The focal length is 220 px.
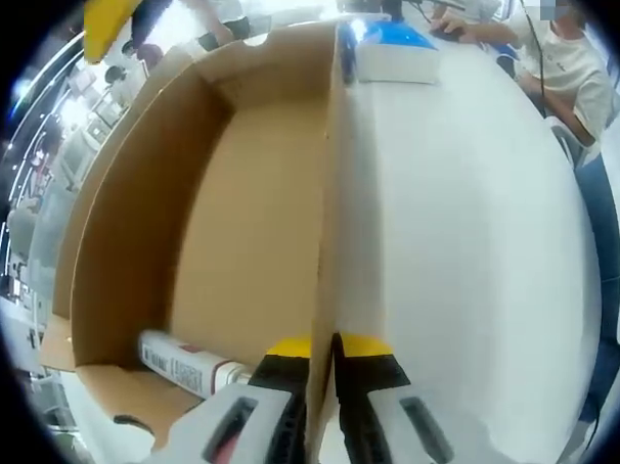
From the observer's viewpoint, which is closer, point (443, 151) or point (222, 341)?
point (222, 341)

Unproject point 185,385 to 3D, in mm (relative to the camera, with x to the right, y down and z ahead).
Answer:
(-86, 101, 99)

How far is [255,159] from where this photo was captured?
19.1 centimetres

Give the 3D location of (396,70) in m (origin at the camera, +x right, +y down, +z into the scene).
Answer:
(0.096, -0.191, 0.185)

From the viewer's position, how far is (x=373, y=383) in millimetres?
60

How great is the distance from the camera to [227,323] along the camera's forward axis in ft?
0.450

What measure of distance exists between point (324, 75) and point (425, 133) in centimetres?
11.3

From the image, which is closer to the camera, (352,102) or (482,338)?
(482,338)

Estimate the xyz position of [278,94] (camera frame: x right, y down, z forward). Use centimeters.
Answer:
(-3.6, -15.1, 20.2)

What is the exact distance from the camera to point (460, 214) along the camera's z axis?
0.134m

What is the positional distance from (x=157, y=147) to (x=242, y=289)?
0.147 m

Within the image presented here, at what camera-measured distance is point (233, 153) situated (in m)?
0.202

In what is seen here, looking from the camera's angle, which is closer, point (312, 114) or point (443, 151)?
point (443, 151)

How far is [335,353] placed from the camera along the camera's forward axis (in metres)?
0.084

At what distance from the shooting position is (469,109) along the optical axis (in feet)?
0.556

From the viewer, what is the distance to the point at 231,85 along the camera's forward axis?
0.614 feet

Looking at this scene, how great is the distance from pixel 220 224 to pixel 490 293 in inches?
8.49

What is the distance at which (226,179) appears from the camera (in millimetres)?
190

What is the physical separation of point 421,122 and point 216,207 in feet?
0.687

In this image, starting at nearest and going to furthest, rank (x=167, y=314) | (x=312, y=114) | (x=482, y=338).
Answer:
(x=482, y=338)
(x=167, y=314)
(x=312, y=114)

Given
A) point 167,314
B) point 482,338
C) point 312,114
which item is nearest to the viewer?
point 482,338

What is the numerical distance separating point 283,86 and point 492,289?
10.35 inches

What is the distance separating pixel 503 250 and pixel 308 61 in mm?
237
